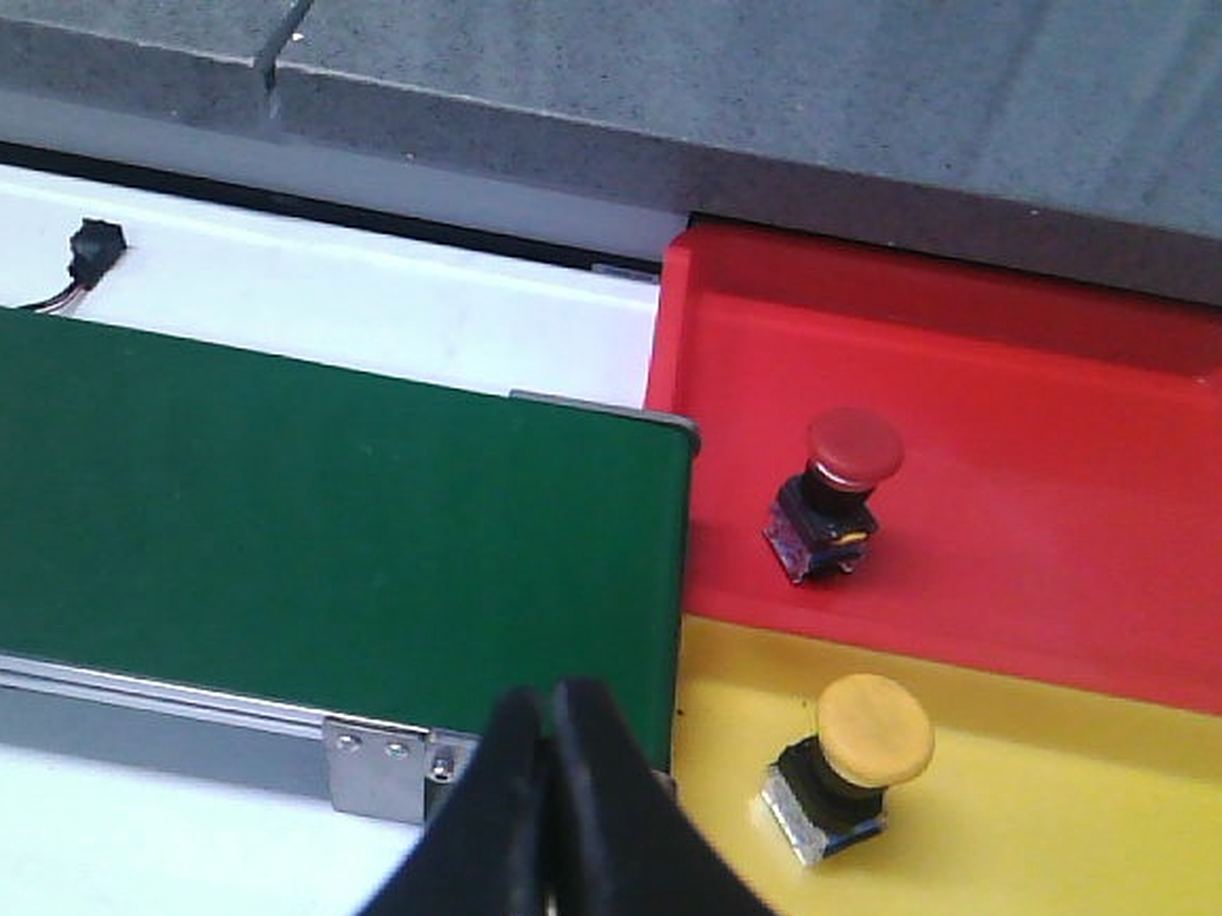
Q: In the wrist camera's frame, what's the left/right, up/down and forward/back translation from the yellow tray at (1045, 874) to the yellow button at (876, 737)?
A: Left 7.9 cm, then up 6.3 cm, then back 5.3 cm
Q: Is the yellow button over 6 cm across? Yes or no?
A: No
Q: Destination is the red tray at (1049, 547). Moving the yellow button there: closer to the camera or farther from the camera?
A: Farther
